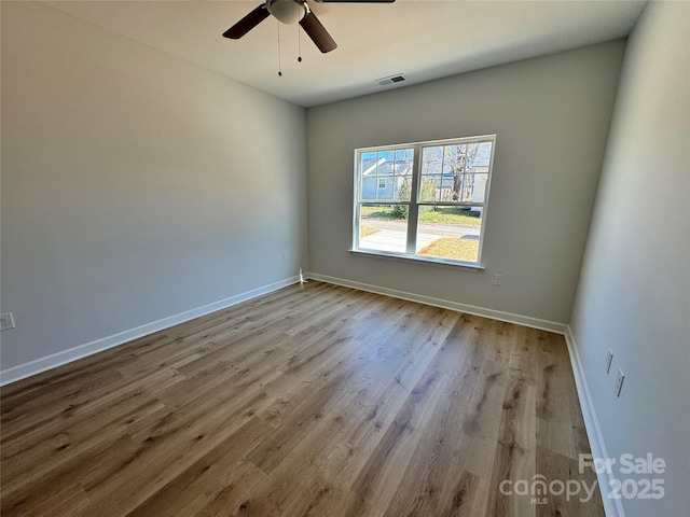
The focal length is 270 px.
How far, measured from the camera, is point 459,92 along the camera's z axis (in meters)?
2.92

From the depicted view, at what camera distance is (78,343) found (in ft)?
7.44

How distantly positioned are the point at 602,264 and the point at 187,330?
361cm

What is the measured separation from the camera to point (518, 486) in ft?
4.27

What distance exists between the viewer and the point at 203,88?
2.83 metres

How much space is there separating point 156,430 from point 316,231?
3.18 meters

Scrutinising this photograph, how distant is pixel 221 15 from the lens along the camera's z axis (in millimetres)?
1976

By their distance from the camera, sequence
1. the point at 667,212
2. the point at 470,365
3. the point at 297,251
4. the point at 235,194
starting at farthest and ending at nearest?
the point at 297,251 → the point at 235,194 → the point at 470,365 → the point at 667,212

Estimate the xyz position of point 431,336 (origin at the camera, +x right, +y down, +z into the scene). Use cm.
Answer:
(86, 77, 270)

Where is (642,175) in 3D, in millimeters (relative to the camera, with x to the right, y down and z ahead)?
(1626, -457, 1497)

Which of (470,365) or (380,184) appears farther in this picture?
(380,184)

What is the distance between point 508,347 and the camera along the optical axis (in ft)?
8.22

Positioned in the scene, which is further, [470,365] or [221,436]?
[470,365]

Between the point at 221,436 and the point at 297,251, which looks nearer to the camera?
the point at 221,436

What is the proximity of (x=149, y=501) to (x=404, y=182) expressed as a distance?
351 centimetres

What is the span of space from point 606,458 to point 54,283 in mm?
3695

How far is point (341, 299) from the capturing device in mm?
3645

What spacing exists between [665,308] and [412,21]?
2.32 meters

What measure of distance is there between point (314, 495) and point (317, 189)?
3.66 metres

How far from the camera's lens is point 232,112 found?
3.12 metres

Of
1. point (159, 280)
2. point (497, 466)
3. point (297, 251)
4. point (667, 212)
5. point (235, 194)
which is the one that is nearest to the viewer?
point (667, 212)

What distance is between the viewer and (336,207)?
407 centimetres

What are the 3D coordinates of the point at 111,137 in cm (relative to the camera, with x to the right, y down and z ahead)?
(-195, -101, 228)
